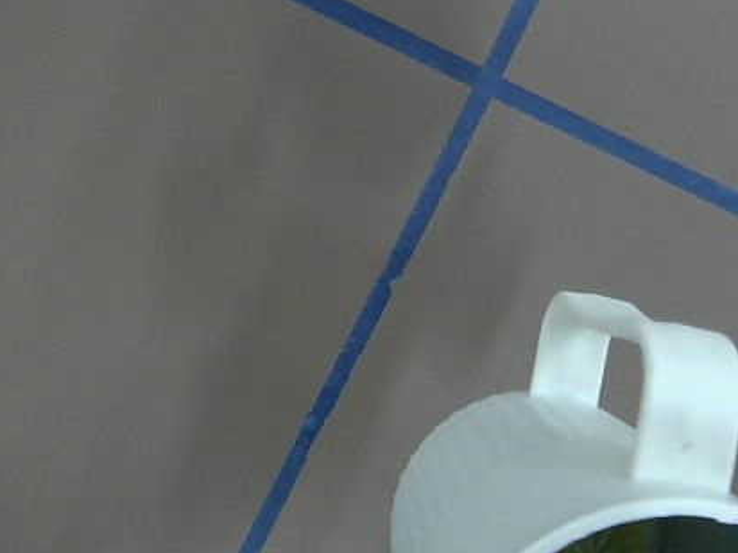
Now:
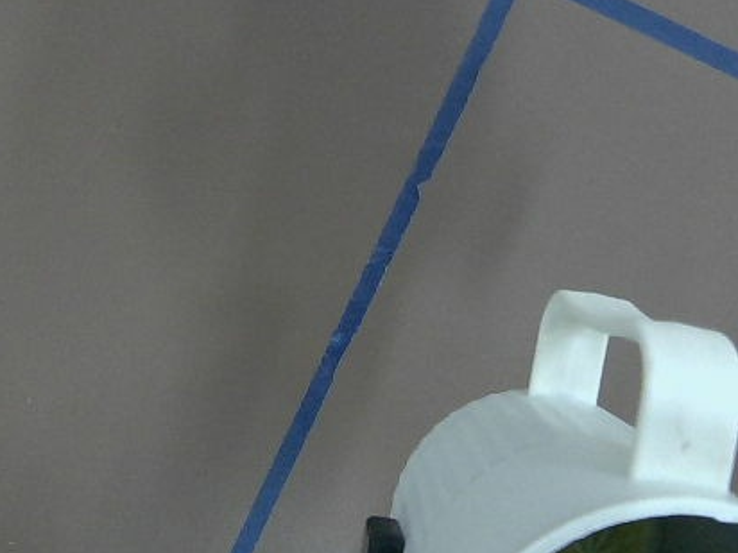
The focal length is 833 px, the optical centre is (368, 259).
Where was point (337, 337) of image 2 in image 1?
[311, 420]
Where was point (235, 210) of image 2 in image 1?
[218, 300]
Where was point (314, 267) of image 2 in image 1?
[291, 355]
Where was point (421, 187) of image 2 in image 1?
[393, 283]
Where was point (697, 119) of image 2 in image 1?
[651, 228]
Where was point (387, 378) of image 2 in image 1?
[358, 459]
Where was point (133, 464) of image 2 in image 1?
[114, 535]
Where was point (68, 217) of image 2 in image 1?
[62, 303]
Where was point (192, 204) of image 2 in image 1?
[178, 295]
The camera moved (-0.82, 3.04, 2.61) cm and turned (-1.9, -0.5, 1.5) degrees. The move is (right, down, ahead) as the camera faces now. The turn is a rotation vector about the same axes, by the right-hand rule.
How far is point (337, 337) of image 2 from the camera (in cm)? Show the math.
Same point in image 1: (311, 420)
Lens distortion: small
With the camera's turn undone = (311, 420) rotated by (1.9, 0.5, -1.5) degrees = (322, 393)
Disparity in y = 393 - 337 = 56 px
Pixels from centre = 393 - 259 = 134 px
Depth = (focal length * move down - pixels from centre * move ahead) / disparity = (833 * 3.04 - 134 * 2.61) / 56 = (2532.32 - 349.74) / 56 = 2182.58 / 56 = 39.0 cm
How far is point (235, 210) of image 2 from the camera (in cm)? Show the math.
Same point in image 1: (218, 300)
Lens distortion: small
With the camera's turn undone = (218, 300) rotated by (1.9, 0.5, -1.5) degrees = (226, 276)
Disparity in y = 276 - 210 = 66 px
Pixels from centre = 276 - 259 = 17 px
Depth = (focal length * move down - pixels from centre * move ahead) / disparity = (833 * 3.04 - 17 * 2.61) / 66 = (2532.32 - 44.37) / 66 = 2487.95 / 66 = 37.7 cm
